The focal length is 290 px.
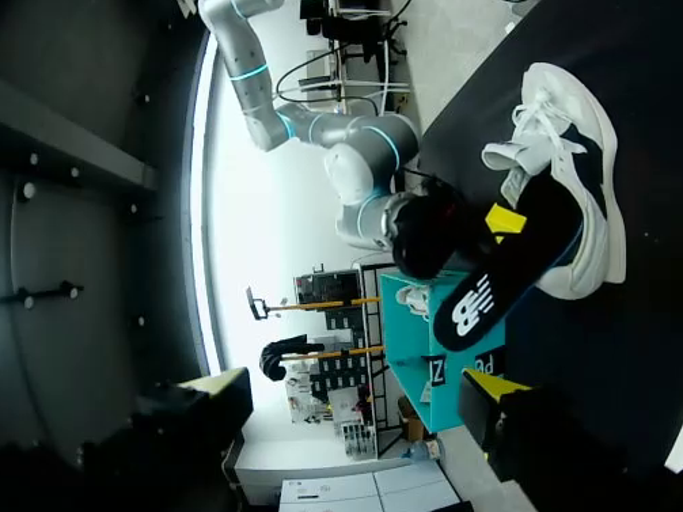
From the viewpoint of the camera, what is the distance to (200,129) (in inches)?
115.76

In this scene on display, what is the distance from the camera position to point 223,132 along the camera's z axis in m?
3.21

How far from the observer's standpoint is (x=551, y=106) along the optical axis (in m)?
0.21

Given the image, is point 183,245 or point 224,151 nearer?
point 183,245

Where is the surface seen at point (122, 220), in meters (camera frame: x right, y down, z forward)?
(-2.587, -0.460, 2.642)

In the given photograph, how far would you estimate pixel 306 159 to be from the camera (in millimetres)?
3246

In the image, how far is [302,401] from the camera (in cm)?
334.7

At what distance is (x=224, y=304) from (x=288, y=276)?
901 mm

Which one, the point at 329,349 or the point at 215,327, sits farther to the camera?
the point at 215,327

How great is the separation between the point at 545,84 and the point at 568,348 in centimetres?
34.4

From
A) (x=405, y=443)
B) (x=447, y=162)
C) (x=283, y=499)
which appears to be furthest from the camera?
(x=405, y=443)

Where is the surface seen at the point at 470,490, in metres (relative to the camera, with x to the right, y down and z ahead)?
(1.171, 2.137, 1.750)

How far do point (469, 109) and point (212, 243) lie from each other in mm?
3313

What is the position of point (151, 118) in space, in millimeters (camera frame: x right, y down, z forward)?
(-2500, -1838, 2829)

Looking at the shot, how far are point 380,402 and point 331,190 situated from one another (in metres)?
2.70

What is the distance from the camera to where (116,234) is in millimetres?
2503

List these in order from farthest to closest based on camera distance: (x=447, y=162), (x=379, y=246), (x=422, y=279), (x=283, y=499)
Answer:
(x=283, y=499), (x=447, y=162), (x=379, y=246), (x=422, y=279)

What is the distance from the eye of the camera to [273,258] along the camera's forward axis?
3.26 metres

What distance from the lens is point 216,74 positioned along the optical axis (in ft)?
10.43

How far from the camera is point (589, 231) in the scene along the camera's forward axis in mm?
191

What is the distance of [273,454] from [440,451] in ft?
6.94

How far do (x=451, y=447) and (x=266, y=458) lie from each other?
2287 mm

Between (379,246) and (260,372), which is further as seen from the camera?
(260,372)
